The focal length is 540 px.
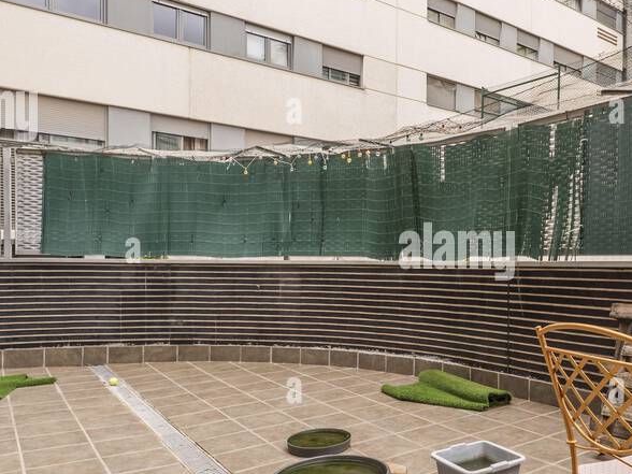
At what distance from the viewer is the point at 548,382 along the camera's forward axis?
4.94 metres

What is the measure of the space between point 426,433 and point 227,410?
2162 millimetres

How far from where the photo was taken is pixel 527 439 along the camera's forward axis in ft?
13.1

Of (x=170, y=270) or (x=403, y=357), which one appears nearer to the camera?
(x=403, y=357)

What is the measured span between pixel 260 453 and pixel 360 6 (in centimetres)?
1323

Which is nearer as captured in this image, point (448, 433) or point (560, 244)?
point (448, 433)

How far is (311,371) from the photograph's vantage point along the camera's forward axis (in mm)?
7530

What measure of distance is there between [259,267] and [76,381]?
2.74 metres

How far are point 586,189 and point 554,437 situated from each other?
8.15 ft

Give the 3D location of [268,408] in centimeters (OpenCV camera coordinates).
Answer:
(-42, 177, 556)

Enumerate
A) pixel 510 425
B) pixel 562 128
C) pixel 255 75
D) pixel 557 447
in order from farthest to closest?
pixel 255 75
pixel 562 128
pixel 510 425
pixel 557 447

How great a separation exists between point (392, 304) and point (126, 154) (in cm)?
488

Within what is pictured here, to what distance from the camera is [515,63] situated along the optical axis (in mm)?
17841

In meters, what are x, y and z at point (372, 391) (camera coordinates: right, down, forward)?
(0.69, 1.80, 6.07)

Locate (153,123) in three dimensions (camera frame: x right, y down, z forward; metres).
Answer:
(-3.06, -2.23, 12.73)

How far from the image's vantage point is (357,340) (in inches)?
300

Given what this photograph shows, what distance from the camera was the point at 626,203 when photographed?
450 cm

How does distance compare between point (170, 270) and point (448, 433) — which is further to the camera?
point (170, 270)

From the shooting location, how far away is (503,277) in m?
5.69

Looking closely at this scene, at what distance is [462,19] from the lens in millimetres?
16765

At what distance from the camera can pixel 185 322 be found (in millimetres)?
8963

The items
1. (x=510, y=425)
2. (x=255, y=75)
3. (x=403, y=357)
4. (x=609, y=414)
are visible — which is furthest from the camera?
(x=255, y=75)

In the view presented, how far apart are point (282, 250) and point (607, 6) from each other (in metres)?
18.9
